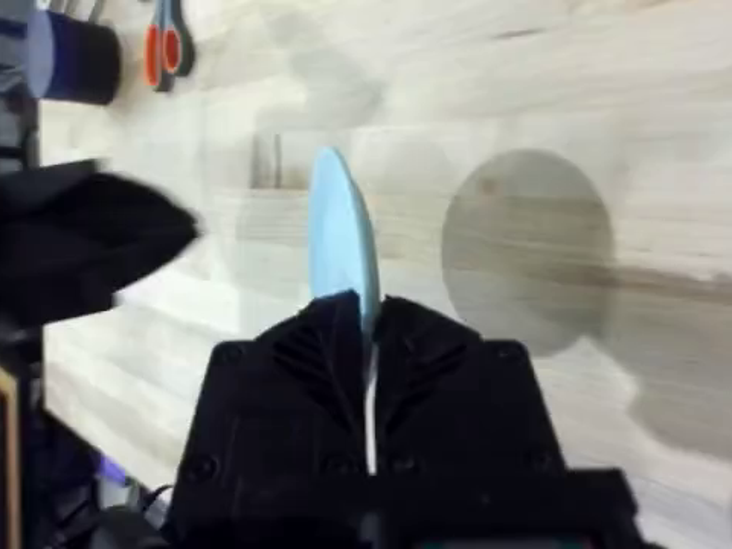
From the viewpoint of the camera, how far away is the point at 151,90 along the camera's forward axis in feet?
1.977

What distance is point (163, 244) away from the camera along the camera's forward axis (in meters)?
0.303

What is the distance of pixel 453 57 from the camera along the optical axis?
342 millimetres

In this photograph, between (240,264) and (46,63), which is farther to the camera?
(46,63)

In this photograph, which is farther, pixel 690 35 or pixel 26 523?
pixel 26 523

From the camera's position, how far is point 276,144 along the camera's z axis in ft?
1.525

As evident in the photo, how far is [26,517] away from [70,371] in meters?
0.692

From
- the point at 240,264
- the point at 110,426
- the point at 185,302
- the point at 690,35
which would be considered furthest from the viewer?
the point at 110,426

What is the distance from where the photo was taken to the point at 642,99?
0.890ft

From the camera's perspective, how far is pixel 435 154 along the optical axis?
357 millimetres

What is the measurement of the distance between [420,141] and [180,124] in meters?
0.309

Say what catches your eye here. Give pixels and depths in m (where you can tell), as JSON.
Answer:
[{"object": "plate", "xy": [343, 229]}, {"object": "dark cylinder", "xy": [75, 57], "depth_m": 0.612}]

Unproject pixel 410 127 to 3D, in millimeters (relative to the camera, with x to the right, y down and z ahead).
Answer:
(30, -98, 369)

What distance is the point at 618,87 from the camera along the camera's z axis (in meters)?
0.278

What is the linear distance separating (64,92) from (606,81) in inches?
23.33

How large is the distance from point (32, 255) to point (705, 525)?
13.94 inches

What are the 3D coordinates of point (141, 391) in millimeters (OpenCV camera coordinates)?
(-269, 140, 669)

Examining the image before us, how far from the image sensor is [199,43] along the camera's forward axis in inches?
21.01
